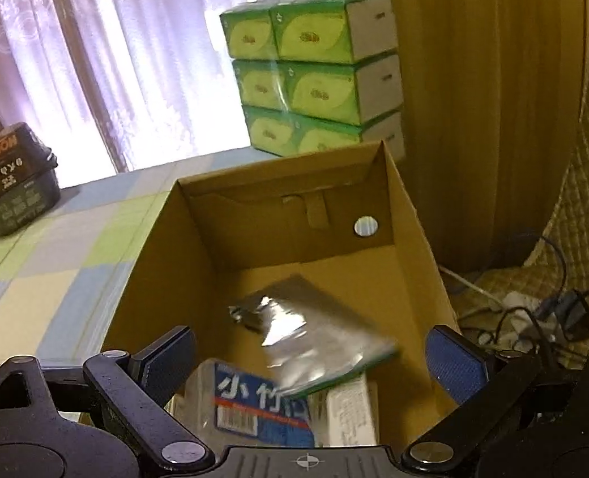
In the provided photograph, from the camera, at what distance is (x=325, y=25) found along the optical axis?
18.30 inches

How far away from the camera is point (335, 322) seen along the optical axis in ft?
0.982

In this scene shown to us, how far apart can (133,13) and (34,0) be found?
41.9 centimetres

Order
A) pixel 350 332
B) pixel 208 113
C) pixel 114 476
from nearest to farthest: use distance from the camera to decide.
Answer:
pixel 114 476, pixel 350 332, pixel 208 113

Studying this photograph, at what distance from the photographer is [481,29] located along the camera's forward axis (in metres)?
0.622

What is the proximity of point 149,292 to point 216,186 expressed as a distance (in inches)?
5.39

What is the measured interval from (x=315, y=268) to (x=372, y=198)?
9.9 cm

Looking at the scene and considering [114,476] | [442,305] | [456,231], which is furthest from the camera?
[456,231]

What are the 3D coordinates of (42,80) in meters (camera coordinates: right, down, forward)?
(-1.011, -0.625, 1.391)

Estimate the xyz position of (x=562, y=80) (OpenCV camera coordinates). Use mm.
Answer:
(523, -309, 670)

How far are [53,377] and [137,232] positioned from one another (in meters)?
0.551

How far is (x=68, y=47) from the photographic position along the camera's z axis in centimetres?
132.0

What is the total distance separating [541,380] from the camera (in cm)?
7.7

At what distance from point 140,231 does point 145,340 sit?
334 millimetres

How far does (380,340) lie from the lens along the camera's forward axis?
0.921 ft

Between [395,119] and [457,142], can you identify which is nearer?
[395,119]

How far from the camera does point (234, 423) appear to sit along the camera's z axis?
0.229 m

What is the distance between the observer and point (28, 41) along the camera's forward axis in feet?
4.238

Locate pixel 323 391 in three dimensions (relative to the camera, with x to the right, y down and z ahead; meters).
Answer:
(0.019, 0.101, 0.269)

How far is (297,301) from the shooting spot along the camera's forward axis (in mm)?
321

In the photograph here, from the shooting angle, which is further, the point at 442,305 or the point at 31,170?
the point at 31,170

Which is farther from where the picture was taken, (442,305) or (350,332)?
(350,332)

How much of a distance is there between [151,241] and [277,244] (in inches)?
6.06
